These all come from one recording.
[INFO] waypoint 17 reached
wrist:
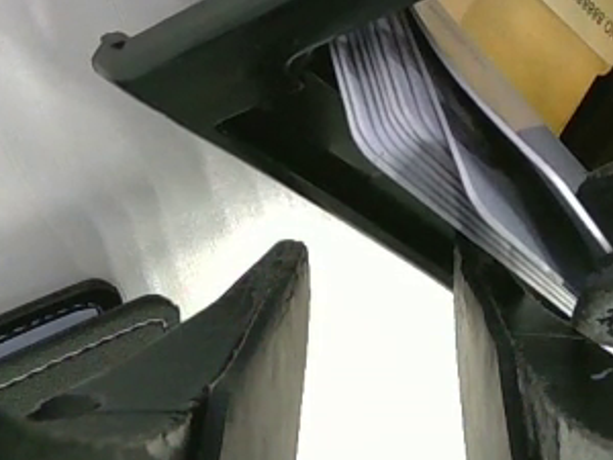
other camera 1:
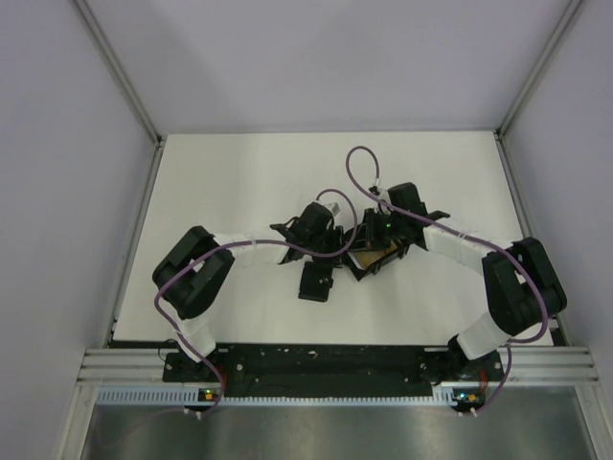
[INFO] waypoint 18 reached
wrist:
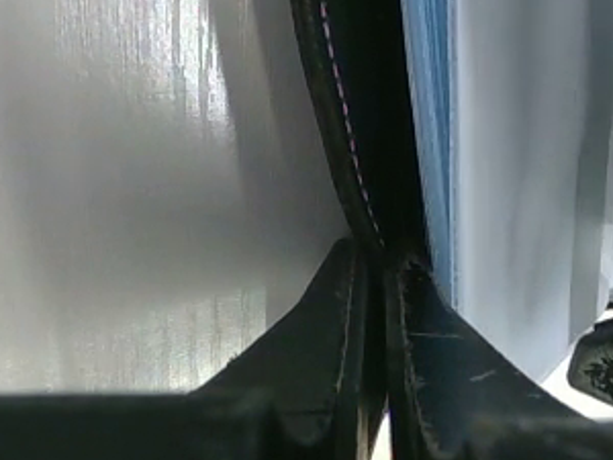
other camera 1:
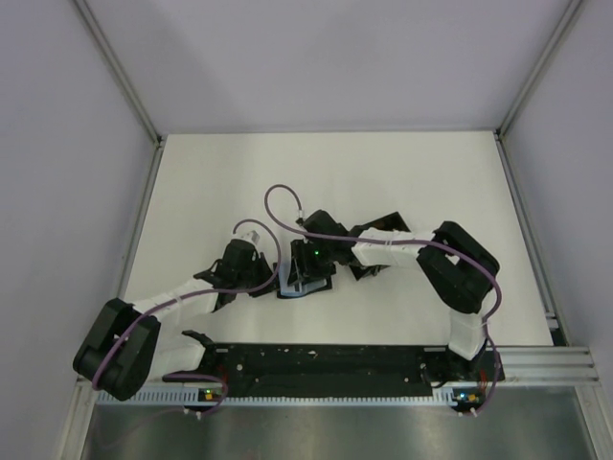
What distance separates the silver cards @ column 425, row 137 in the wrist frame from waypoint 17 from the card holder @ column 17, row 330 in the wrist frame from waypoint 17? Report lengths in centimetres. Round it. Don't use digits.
Eight centimetres.

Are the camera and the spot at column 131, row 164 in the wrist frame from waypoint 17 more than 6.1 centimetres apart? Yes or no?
Yes.

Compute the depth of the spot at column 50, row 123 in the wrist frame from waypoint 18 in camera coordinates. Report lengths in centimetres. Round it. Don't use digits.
Eleven centimetres.

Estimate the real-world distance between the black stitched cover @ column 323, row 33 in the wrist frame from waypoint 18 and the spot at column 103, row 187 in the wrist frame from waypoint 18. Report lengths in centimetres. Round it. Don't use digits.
Four centimetres.

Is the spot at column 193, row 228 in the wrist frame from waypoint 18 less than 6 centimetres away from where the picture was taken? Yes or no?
No.

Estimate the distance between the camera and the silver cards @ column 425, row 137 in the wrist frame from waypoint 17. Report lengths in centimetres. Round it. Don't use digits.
Ten centimetres.

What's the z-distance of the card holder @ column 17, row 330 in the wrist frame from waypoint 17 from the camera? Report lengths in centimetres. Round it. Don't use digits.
Fourteen centimetres.

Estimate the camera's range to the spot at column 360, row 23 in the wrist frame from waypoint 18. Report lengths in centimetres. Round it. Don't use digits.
Twelve centimetres.

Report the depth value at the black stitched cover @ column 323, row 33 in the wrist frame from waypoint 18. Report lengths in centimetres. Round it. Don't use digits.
Eleven centimetres.

